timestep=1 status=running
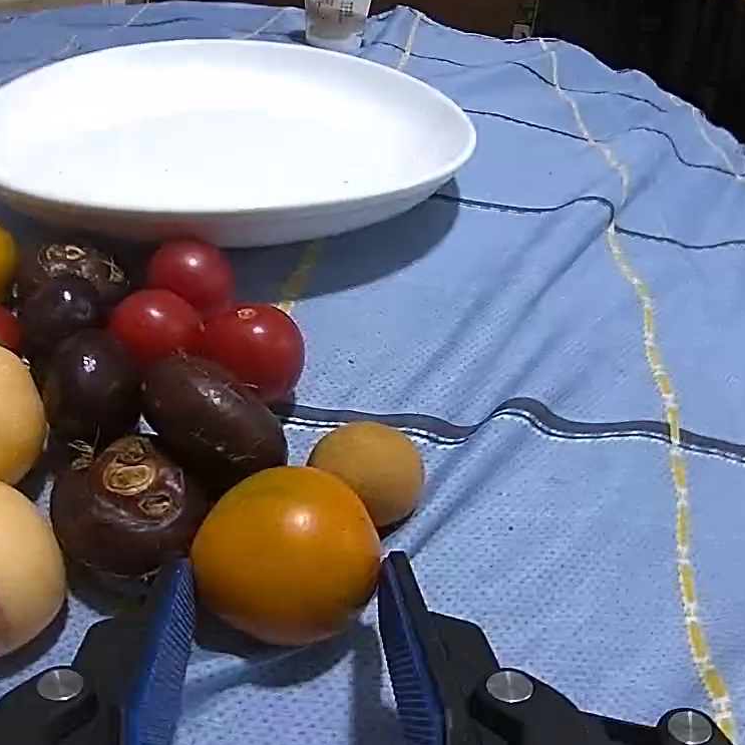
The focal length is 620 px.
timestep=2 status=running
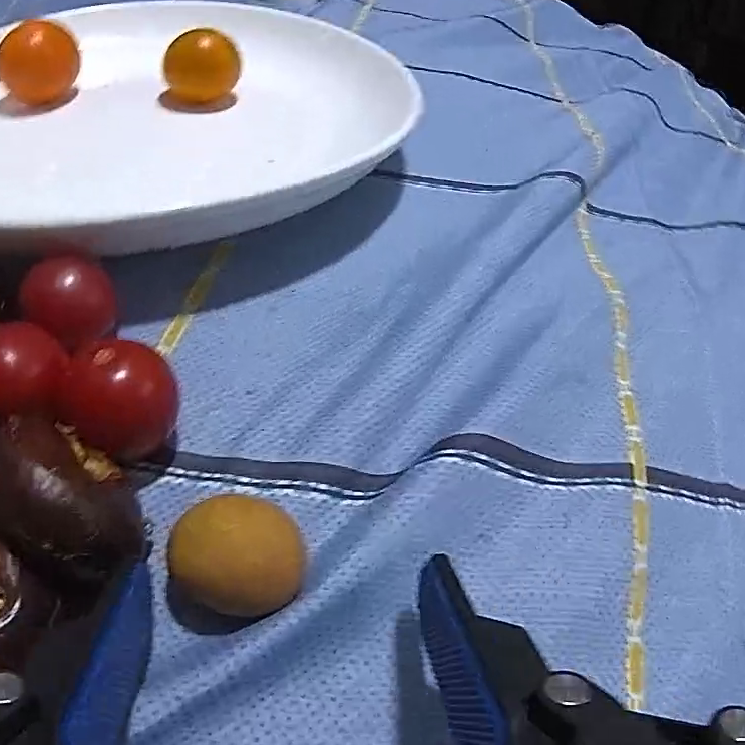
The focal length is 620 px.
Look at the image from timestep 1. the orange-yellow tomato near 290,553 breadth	3.6 centimeters.
